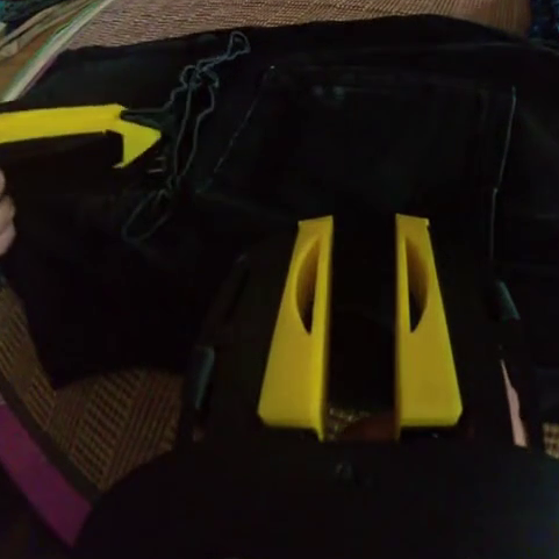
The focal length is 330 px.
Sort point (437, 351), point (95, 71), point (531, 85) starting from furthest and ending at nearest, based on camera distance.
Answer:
point (95, 71) > point (531, 85) > point (437, 351)

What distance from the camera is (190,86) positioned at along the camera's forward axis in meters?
0.261

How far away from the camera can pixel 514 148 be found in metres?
0.148

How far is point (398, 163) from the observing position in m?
0.175

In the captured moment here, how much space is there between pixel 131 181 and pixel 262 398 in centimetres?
21.9

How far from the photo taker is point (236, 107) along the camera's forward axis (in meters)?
0.236

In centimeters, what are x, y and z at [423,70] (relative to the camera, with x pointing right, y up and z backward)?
(9.8, 14.9, -18.8)

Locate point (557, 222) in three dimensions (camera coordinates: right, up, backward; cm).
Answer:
(14.5, 2.5, -13.1)

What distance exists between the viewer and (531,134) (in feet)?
0.472

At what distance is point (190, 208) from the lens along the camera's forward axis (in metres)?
0.210

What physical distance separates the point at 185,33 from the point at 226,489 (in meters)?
0.432

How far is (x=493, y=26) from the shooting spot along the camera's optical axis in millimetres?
211

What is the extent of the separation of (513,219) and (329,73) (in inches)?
6.38

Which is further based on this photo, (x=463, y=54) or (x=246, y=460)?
(x=463, y=54)

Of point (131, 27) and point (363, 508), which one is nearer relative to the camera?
point (363, 508)

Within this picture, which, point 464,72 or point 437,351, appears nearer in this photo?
point 437,351

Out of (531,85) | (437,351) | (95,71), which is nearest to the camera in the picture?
(437,351)

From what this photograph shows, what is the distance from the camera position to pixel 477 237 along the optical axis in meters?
0.150

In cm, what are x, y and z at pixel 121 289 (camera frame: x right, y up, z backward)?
(-10.1, -0.9, -20.5)

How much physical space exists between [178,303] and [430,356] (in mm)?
151

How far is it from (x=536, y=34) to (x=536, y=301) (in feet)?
0.785

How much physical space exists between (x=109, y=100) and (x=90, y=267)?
0.197 metres

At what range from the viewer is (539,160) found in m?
0.140
